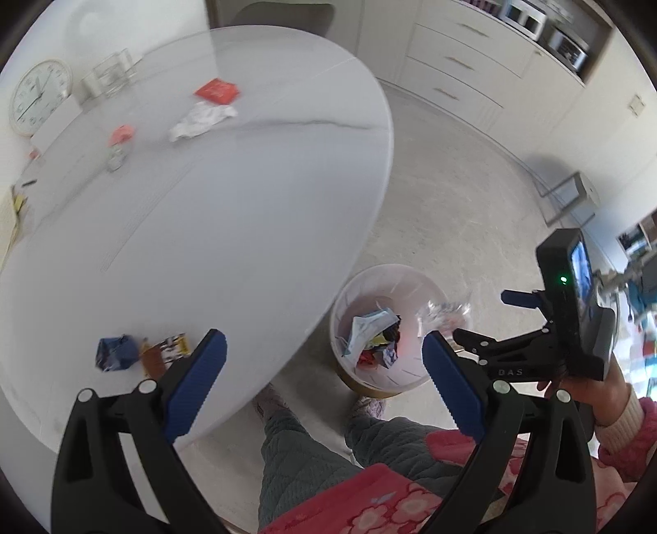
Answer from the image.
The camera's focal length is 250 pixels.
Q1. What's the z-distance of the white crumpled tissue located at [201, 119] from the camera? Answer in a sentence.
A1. The picture puts the white crumpled tissue located at [201, 119] at a depth of 0.282 metres.

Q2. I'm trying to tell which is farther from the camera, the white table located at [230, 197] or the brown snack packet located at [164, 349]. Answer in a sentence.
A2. Of the two, the white table located at [230, 197] and the brown snack packet located at [164, 349], the farther is the white table.

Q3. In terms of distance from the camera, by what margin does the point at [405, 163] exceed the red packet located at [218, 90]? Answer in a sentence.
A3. The depth gap between the red packet located at [218, 90] and the farther point at [405, 163] is 0.960 metres.

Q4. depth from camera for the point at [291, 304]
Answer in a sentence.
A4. The distance from the camera to the point at [291, 304] is 0.232 metres.

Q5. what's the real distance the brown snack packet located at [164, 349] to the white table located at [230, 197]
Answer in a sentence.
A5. The estimated distance from the white table located at [230, 197] to the brown snack packet located at [164, 349] is 0.178 metres.

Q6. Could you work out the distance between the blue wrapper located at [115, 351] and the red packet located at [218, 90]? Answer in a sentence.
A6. Measured in 3D, the distance from the blue wrapper located at [115, 351] to the red packet located at [218, 90] is 0.408 metres.

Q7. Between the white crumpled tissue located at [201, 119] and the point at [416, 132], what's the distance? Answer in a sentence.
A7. Taking depth into account, the white crumpled tissue located at [201, 119] and the point at [416, 132] are 1.505 metres apart.

